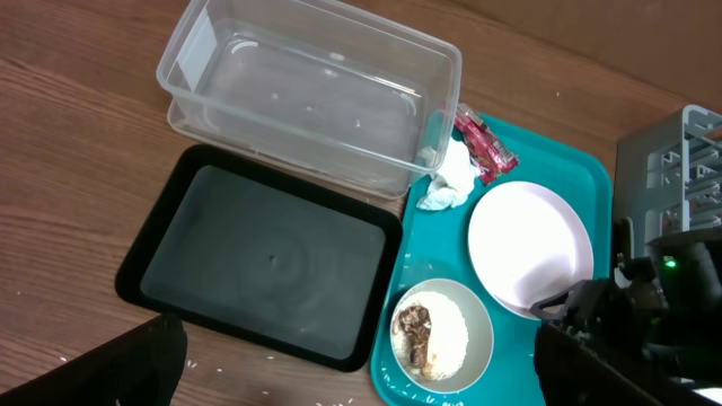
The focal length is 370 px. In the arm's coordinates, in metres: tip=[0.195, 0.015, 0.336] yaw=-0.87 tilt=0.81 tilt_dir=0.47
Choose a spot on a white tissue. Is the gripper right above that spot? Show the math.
White tissue: at (455, 176)
Where the gripper would land: (291, 328)
Error right in the picture ≈ 0.196 m
Error up in the picture ≈ 0.189 m
Picture right, in the arm's axes = (cos(yaw), sin(yaw)) = (cos(-0.87), sin(-0.87)) = (0.645, -0.764)
Picture up, in the arm's axes = (-sin(yaw), cos(yaw)) = (0.764, 0.645)
Move = error right × picture right + error up × picture up = 0.196 × (0.645, -0.764) + 0.189 × (0.764, 0.645) = (0.271, -0.028) m
New position = tip + move = (0.195, 0.015) + (0.271, -0.028) = (0.466, -0.013) m
Distance to move = √(0.271² + (-0.028)²) = 0.272 m
Lined up (within 0.02 m)? 0.272 ≥ 0.02, so no
